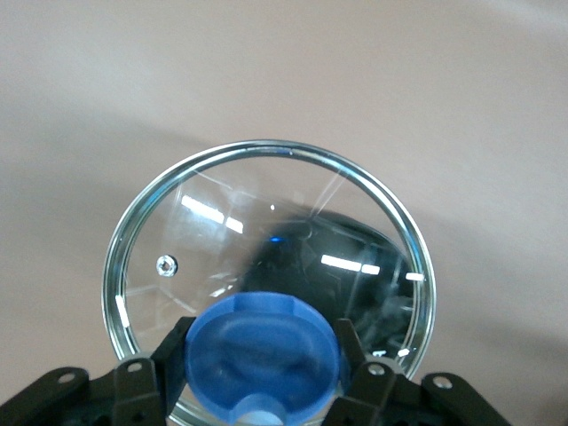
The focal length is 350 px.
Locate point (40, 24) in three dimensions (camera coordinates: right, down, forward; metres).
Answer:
(-0.249, -0.195, 0.346)

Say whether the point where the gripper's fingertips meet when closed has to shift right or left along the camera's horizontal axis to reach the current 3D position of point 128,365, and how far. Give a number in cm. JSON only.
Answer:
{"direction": "left", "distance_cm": 4.2}

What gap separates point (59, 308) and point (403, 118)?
1.447ft

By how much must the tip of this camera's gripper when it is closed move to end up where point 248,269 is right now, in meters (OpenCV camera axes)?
(-0.024, -0.016, 0.141)

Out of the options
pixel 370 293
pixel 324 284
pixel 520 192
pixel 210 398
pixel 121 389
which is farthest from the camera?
pixel 520 192

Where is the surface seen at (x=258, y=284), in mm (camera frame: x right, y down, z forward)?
(-24, 59, 299)

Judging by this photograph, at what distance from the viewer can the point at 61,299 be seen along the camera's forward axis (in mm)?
393

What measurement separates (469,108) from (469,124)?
0.016 meters

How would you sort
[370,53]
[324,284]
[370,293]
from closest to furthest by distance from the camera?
[370,293], [324,284], [370,53]

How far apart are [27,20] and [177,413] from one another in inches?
15.68

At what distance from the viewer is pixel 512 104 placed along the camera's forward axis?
1.175 feet

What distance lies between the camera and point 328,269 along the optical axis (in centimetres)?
24.8

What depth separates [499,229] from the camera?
0.379 meters

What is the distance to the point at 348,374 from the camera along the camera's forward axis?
125 millimetres

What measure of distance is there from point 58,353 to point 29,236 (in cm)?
14.3

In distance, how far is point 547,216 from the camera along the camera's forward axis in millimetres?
377

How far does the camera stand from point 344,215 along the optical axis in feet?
1.168

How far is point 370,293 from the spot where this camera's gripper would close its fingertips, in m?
0.092

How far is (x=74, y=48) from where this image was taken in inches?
13.77

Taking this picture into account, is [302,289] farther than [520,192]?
No

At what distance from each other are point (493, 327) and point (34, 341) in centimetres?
54.0

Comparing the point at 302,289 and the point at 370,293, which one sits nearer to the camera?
the point at 370,293

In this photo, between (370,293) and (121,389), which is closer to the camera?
(121,389)

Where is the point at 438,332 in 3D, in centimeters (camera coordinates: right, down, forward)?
(17.7, 13.5, 39.9)

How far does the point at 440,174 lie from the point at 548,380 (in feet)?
0.938

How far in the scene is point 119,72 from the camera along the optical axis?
13.91 inches

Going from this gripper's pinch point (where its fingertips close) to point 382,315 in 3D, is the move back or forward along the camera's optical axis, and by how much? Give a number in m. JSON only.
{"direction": "forward", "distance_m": 0.044}
